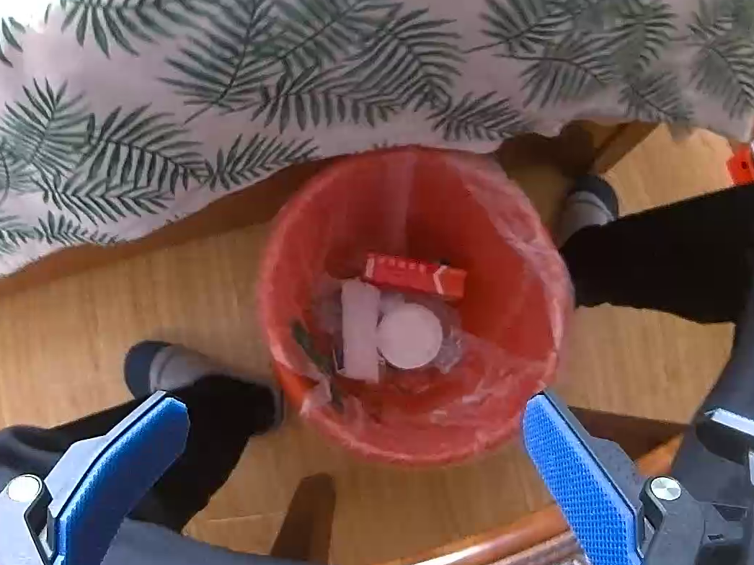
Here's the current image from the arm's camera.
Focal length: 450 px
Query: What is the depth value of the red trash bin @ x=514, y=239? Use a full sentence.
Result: The red trash bin @ x=514, y=239 sits 41.8 centimetres from the camera.
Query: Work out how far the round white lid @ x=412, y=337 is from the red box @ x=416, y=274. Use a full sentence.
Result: From the round white lid @ x=412, y=337 to the red box @ x=416, y=274 it is 8.6 centimetres.
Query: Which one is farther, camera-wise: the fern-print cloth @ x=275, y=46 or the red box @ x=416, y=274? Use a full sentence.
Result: Of the two, the fern-print cloth @ x=275, y=46 and the red box @ x=416, y=274, the farther is the red box.
